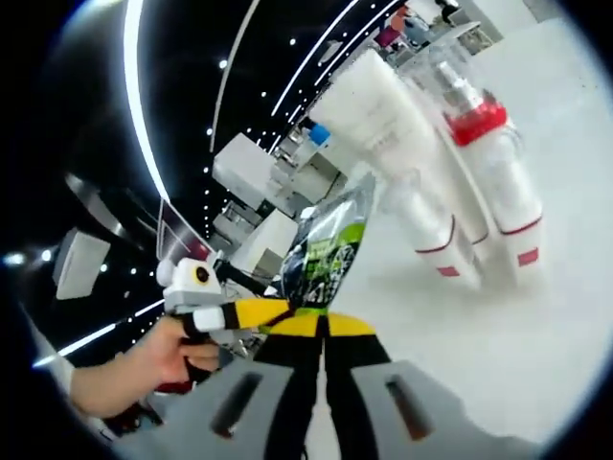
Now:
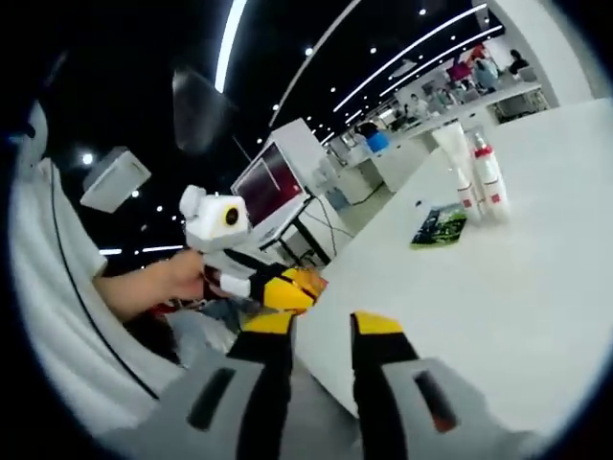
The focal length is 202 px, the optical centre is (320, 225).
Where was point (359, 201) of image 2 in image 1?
[321, 198]
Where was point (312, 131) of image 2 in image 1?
[257, 142]
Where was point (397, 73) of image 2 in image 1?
[325, 57]
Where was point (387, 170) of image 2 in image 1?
[338, 158]
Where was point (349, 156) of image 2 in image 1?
[297, 156]
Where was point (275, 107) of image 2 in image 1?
[209, 132]
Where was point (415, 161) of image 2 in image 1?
hidden
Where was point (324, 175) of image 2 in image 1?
[278, 183]
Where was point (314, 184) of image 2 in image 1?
[272, 195]
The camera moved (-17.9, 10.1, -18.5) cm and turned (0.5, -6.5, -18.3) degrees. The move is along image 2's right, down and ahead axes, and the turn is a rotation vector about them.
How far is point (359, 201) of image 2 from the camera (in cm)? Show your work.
Same point in image 1: (321, 198)
Lens distortion: small
With the camera's turn undone = (321, 198) rotated by (-0.5, 6.5, 18.3) degrees = (352, 205)
Disparity in x = 352 - 359 = -7 px, too small to triangulate
Estimated depth ≈ 407.5 cm
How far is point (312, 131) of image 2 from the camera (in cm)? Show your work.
Same point in image 1: (257, 142)
Lens distortion: too large to triangulate
Estimated depth ≈ 476.8 cm
